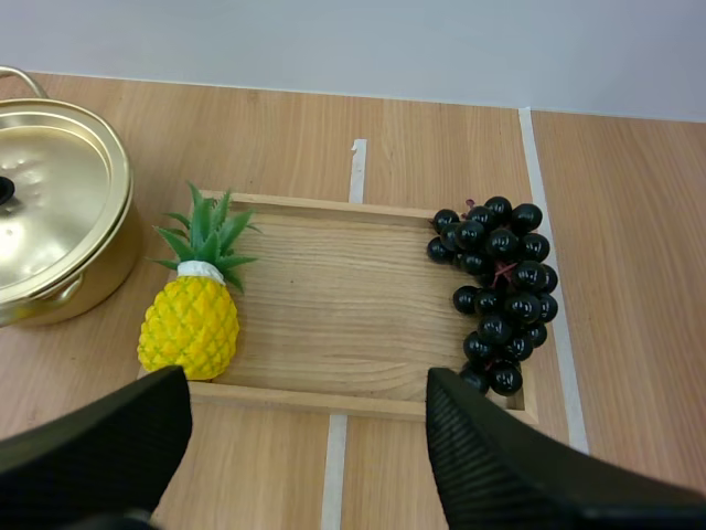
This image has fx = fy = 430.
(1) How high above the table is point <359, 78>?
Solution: roughly 2.0 centimeters
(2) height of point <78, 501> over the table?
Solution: roughly 22.5 centimeters
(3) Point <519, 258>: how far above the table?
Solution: roughly 6.2 centimeters
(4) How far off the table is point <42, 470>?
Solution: roughly 23.6 centimeters
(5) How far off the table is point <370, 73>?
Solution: roughly 2.7 centimeters
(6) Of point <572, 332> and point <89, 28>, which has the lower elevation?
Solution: point <572, 332>
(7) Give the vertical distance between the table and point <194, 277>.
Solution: roughly 6.0 centimeters
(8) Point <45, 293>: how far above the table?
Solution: roughly 6.7 centimeters
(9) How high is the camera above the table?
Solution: roughly 30.9 centimeters
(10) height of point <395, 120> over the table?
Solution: roughly 0.0 centimeters
